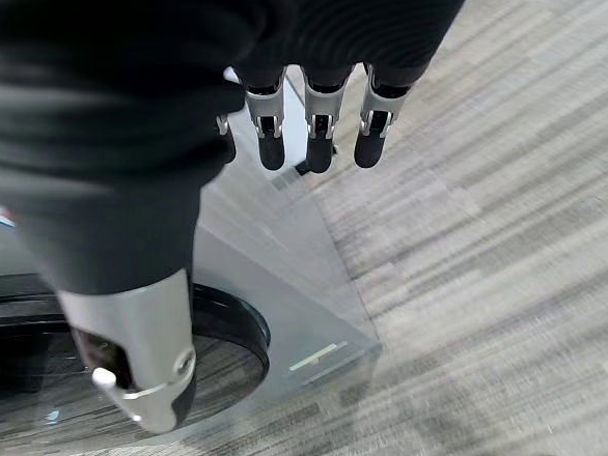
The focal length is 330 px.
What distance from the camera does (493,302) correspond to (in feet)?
1.839

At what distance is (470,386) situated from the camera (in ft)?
1.694

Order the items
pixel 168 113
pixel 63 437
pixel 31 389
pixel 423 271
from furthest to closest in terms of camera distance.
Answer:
1. pixel 423 271
2. pixel 63 437
3. pixel 31 389
4. pixel 168 113

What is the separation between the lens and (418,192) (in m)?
0.733

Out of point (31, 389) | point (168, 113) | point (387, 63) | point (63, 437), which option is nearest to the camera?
point (168, 113)

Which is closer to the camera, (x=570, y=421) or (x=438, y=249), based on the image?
(x=570, y=421)

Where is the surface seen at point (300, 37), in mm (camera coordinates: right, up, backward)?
(-1, 39, -70)

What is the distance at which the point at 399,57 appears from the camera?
0.273ft

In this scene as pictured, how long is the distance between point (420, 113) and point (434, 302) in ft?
1.586

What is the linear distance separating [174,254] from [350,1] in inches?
2.37

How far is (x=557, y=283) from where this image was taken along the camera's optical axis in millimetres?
533

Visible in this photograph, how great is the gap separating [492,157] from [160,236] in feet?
2.521

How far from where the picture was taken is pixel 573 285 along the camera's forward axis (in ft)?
1.714

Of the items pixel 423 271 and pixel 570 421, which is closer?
pixel 570 421

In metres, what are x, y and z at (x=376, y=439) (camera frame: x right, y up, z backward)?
(0.122, -0.360, -0.537)

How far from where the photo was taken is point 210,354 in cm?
33.3

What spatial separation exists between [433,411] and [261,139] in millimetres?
542

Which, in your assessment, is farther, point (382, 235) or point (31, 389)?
point (382, 235)

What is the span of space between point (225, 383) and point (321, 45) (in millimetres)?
421

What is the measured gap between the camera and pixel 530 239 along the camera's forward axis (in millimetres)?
583

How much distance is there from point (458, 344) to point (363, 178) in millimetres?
437

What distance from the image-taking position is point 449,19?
0.077 meters

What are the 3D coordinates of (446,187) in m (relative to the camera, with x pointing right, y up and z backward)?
(0.301, 0.086, -0.707)
